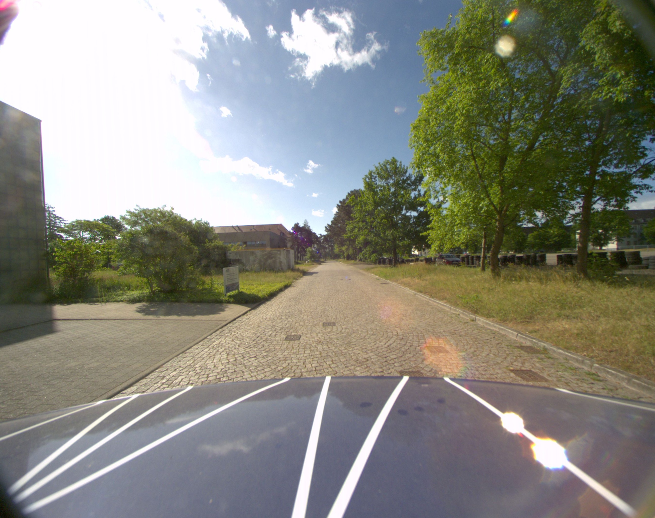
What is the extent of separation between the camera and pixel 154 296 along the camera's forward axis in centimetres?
969

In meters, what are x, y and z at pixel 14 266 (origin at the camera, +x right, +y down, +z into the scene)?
(-17.28, 0.30, 12.66)

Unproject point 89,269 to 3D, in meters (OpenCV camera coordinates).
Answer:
(-11.22, 0.36, 10.78)

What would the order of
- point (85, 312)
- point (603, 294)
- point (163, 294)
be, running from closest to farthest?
point (603, 294) → point (85, 312) → point (163, 294)

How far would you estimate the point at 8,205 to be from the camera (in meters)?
12.5

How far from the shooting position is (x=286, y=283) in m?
14.4

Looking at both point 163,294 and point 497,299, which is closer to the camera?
point 497,299

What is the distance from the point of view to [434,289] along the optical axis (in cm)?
924

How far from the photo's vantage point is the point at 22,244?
13.0 meters

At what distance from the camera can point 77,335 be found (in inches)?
209

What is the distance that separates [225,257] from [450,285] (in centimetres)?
2133

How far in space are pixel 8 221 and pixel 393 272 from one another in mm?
23075

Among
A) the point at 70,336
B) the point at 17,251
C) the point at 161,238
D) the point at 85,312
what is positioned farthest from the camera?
the point at 17,251

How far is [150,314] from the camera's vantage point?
7.14 metres

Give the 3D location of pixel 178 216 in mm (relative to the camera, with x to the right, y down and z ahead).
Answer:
(-15680, -4729, 23956)

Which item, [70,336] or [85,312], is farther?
[85,312]

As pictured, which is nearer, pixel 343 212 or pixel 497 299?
pixel 497 299

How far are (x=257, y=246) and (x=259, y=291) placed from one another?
6001 centimetres

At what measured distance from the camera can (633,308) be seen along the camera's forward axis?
4.77 meters

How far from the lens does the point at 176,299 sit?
9.04 m

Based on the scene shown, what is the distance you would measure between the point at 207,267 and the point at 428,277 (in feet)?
61.9

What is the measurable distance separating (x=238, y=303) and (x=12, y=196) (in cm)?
1566

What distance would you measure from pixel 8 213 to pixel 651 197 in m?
28.0
